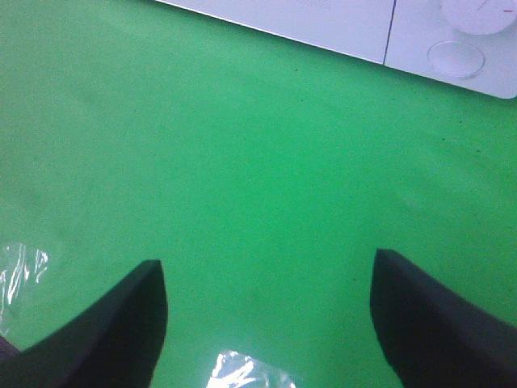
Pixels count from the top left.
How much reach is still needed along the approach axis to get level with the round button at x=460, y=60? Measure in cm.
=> 16.1
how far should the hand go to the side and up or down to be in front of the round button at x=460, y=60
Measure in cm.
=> 12.9 right / 5.1 up
